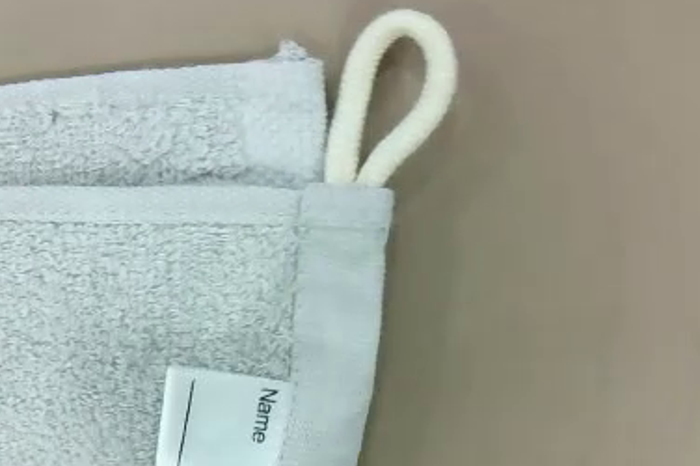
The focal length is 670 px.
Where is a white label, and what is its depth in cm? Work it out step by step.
Location: (220, 437)
Edge pixels: (160, 429), (280, 448)
Apparent size = √((280 - 160)² + (448 - 429)²) = 121 px
Actual size ≈ 2.6 cm
Depth = focal length × actual size / apparent size = 670 × 2.6 / 121 = 14.4 cm
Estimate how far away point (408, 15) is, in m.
0.116
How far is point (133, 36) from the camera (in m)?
0.122
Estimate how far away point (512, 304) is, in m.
0.137
